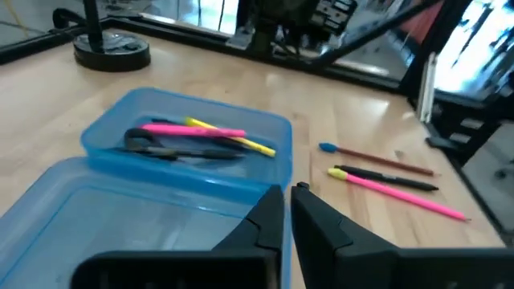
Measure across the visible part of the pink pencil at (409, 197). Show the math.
True span ~ 17.1 cm
Opposite edges: (329, 170), (465, 217)
Apparent span = sqrt((465 - 329)**2 + (217 - 170)**2) = 144 px
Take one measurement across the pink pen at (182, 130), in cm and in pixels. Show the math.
True span ~ 13.0 cm
Opposite edges: (140, 127), (245, 135)
Apparent span = sqrt((245 - 140)**2 + (135 - 127)**2) = 105 px
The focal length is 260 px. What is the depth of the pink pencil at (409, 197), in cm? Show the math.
Distance = focal length * true span / apparent span = 260 * 17.1 / 144 = 30.9 cm
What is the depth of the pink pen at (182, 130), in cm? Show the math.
Distance = focal length * true span / apparent span = 260 * 13.0 / 105 = 32.2 cm
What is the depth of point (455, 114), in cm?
59.2
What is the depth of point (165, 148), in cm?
29.5
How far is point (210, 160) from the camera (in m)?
0.311
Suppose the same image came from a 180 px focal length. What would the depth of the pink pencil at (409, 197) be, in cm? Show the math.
Distance = focal length * true span / apparent span = 180 * 17.1 / 144 = 21.4 cm
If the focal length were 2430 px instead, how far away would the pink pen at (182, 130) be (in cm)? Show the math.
Distance = focal length * true span / apparent span = 2430 * 13.0 / 105 = 300.9 cm
